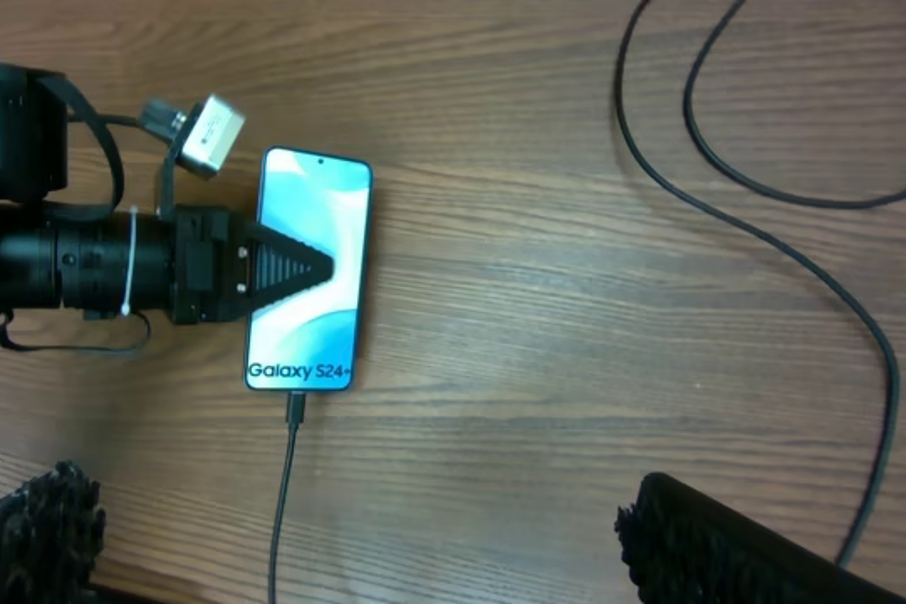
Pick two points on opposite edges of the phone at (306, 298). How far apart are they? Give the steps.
Physical size ~ 15.9 cm
Opposite edges: (299, 390), (318, 154)
Size in pixels = sqrt((318 - 299)**2 + (390 - 154)**2) = 237 px
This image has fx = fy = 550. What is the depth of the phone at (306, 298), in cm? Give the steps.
Distance = focal length * physical size / size in pixels = 550 * 15.9 / 237 = 36.9 cm
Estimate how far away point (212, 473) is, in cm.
43.0
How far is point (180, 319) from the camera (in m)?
0.30
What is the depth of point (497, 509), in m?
0.38
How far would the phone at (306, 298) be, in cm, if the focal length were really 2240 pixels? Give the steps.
Distance = focal length * physical size / size in pixels = 2240 * 15.9 / 237 = 150.3 cm
